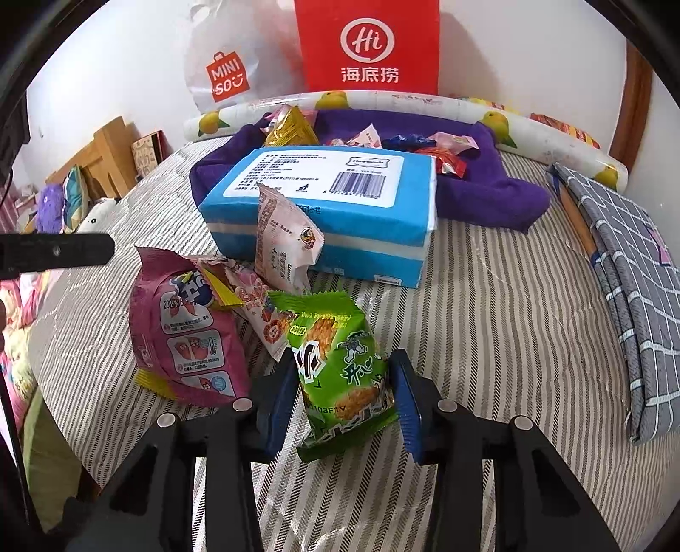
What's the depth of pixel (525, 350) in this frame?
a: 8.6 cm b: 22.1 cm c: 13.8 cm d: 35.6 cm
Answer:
c
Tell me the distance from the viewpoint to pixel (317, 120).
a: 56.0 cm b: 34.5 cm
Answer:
b
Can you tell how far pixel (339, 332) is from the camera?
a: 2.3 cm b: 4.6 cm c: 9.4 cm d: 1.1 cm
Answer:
c
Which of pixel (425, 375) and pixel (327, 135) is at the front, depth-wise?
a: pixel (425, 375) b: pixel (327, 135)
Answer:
a
